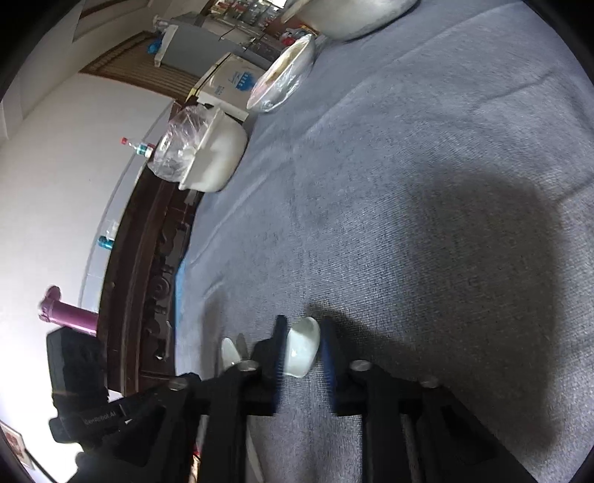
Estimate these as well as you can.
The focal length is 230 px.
Tell me how far into the scene the point at (426, 150) sits, measured from the camera.
a: 5 centimetres
b: 10 centimetres

b

What's the distance from my viewpoint to the point at (240, 110)?
a: 133 centimetres
b: 80 centimetres

a

distance the point at (476, 217) and the point at (379, 127)
a: 7 centimetres
b: 10 centimetres

b

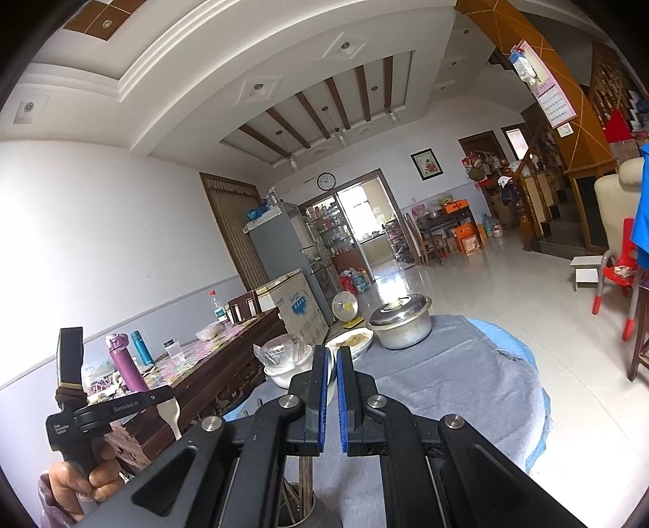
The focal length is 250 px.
Tell me how far into the scene the point at (455, 282) sits, measured from the camera.
a: 517 centimetres
b: 81 centimetres
c: 278 centimetres
d: 150 centimetres

c

What's the distance from my viewpoint to the point at (258, 338)?
a: 107 centimetres
b: 42 centimetres
c: 67 centimetres

a

distance the point at (204, 156) and the point at (335, 258)
a: 1218 centimetres
b: 310 centimetres
c: 156 centimetres
d: 614 centimetres

b

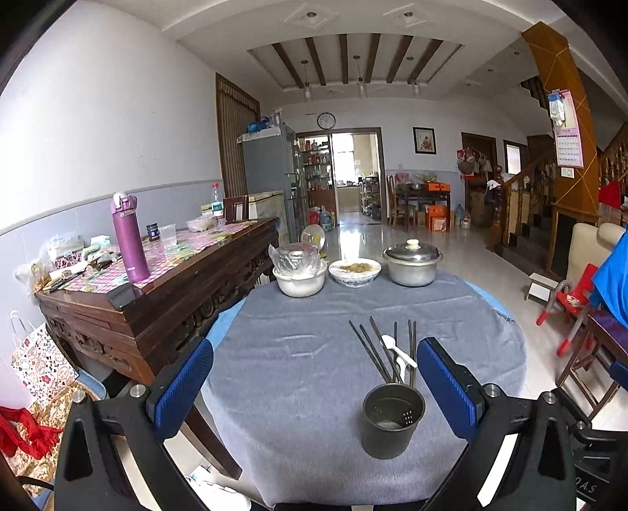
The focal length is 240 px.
Tell me how far into the scene the point at (147, 126) sits, measured from the camera.
a: 127 centimetres
b: 208 centimetres
c: 78 centimetres
d: 48 centimetres

a

What's the distance from my viewpoint to the point at (271, 192)?
a: 488 centimetres
b: 238 centimetres
c: 116 centimetres

b

distance the point at (324, 459) and the point at (170, 418)
a: 32 centimetres
b: 50 centimetres

a

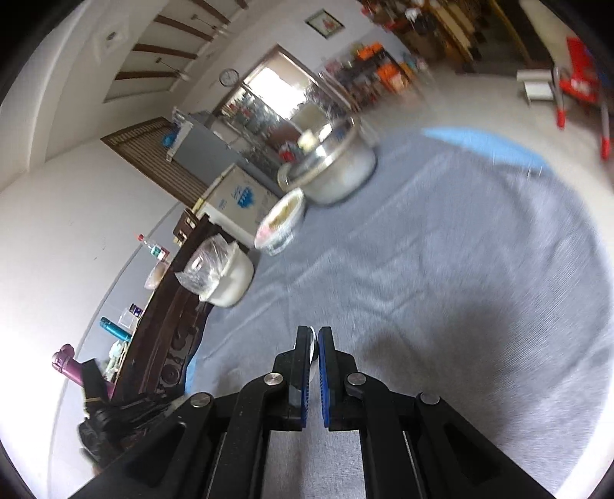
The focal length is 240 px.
Tell me how far into the scene the point at (206, 250) sits, measured from the camera.
a: 53 centimetres
b: 35 centimetres

a

What's the distance from my viewpoint to the point at (365, 99)?
a: 324 centimetres
b: 551 centimetres

a

distance the point at (206, 250) and the point at (256, 348)
a: 28 centimetres
b: 16 centimetres

a

